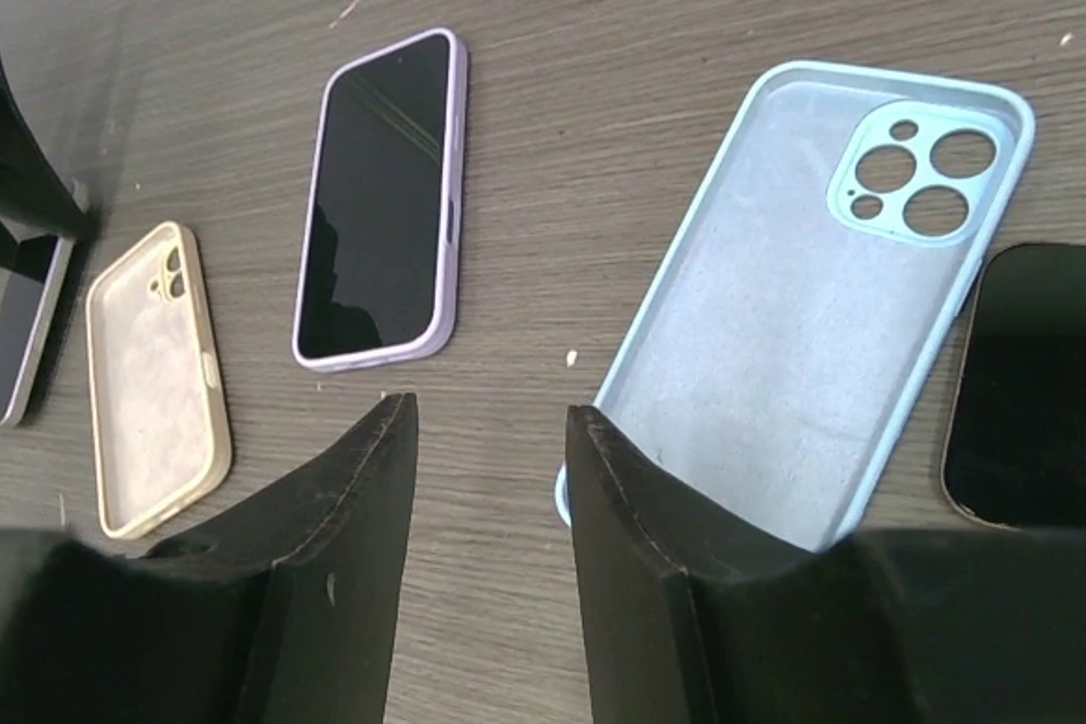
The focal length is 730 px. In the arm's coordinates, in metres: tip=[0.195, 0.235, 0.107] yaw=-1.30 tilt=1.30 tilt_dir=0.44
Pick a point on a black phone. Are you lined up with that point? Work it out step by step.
Black phone: pixel (1029, 386)
Where the gripper would land if lowered vertically: (645, 495)
Gap right in the image ~ 0.104 m
Gap up in the image ~ 0.018 m
Image right, in the arm's axes = (cos(yaw), sin(yaw)) = (cos(-1.30), sin(-1.30)) = (0.267, -0.964)
Image up, in the arm's axes = (-sin(yaw), cos(yaw)) = (0.964, 0.267)
Move = gap right * image right + gap up * image up = 0.104 * (0.267, -0.964) + 0.018 * (0.964, 0.267) = (0.045, -0.095) m
Target = tip + move = (0.195, 0.235) + (0.045, -0.095) = (0.240, 0.140) m
Length of the move = sqrt(0.045**2 + (-0.095)**2) = 0.105 m
Lined up (within 0.02 m)? 0.105 >= 0.02, so no
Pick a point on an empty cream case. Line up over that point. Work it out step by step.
Empty cream case: pixel (149, 382)
Where the gripper would land if lowered vertically: (645, 495)
Gap right in the image ~ -0.246 m
Gap up in the image ~ 0.072 m
Image right, in the arm's axes = (cos(yaw), sin(yaw)) = (cos(-1.30), sin(-1.30)) = (0.267, -0.964)
Image up, in the arm's axes = (-sin(yaw), cos(yaw)) = (0.964, 0.267)
Move = gap right * image right + gap up * image up = -0.246 * (0.267, -0.964) + 0.072 * (0.964, 0.267) = (0.004, 0.256) m
Target = tip + move = (0.195, 0.235) + (0.004, 0.256) = (0.199, 0.491) m
Length of the move = sqrt(0.004**2 + 0.256**2) = 0.256 m
Already lined up (within 0.02 m)? 0.256 >= 0.02, so no
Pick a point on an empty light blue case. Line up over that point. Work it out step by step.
Empty light blue case: pixel (798, 321)
Where the gripper would land if lowered vertically: (645, 495)
Gap right in the image ~ 0.052 m
Gap up in the image ~ 0.047 m
Image right, in the arm's axes = (cos(yaw), sin(yaw)) = (cos(-1.30), sin(-1.30)) = (0.267, -0.964)
Image up, in the arm's axes = (-sin(yaw), cos(yaw)) = (0.964, 0.267)
Move = gap right * image right + gap up * image up = 0.052 * (0.267, -0.964) + 0.047 * (0.964, 0.267) = (0.059, -0.038) m
Target = tip + move = (0.195, 0.235) + (0.059, -0.038) = (0.254, 0.197) m
Length of the move = sqrt(0.059**2 + (-0.038)**2) = 0.070 m
Already lined up (within 0.02 m)? 0.070 >= 0.02, so no
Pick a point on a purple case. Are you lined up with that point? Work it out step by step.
Purple case: pixel (378, 200)
Where the gripper would land if lowered vertically: (645, 495)
Gap right in the image ~ -0.102 m
Gap up in the image ~ 0.128 m
Image right, in the arm's axes = (cos(yaw), sin(yaw)) = (cos(-1.30), sin(-1.30)) = (0.267, -0.964)
Image up, in the arm's axes = (-sin(yaw), cos(yaw)) = (0.964, 0.267)
Move = gap right * image right + gap up * image up = -0.102 * (0.267, -0.964) + 0.128 * (0.964, 0.267) = (0.096, 0.133) m
Target = tip + move = (0.195, 0.235) + (0.096, 0.133) = (0.291, 0.368) m
Length of the move = sqrt(0.096**2 + 0.133**2) = 0.164 m
Lined up (within 0.02 m)? 0.164 >= 0.02, so no
